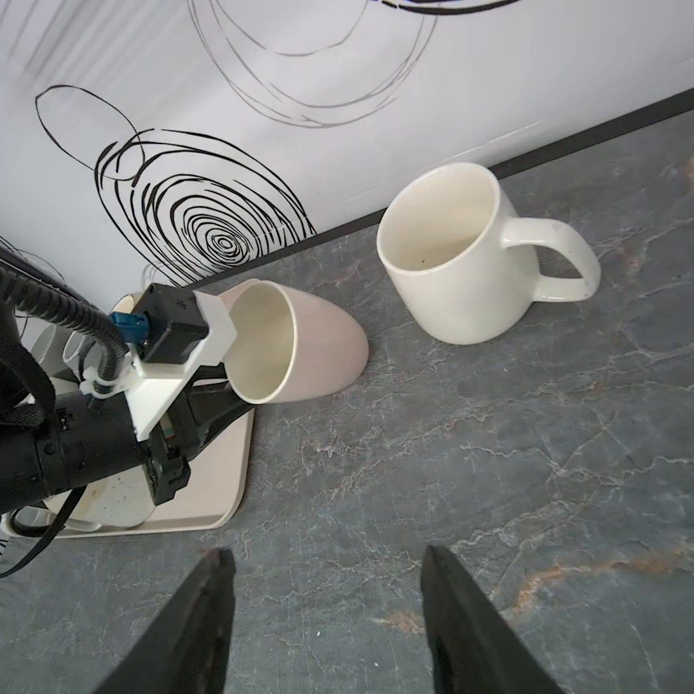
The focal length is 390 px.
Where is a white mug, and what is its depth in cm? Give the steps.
Location: (441, 283)
Opposite edges: (449, 164), (515, 323)
Apparent span = √((515 - 449)² + (323 - 164)²) = 172 px
Actual span ≈ 10.8 cm
Distance = focal length × actual span / apparent span = 390 × 10.8 / 172 = 24.5 cm
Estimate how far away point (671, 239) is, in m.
0.24
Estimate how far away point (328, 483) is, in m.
0.32
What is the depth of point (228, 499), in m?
0.37
